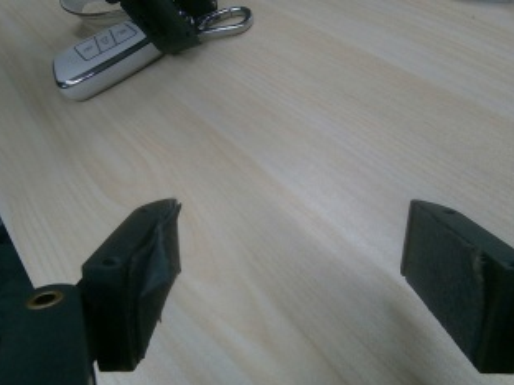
Which way would you flick the fob at (102, 61), left or right from the camera's view, to widen its gap to the carabiner at (206, 32)? Answer: Left
Sliding the fob at (102, 61) away from the carabiner at (206, 32)? Push it right or left, as the camera sees it? Answer: Left
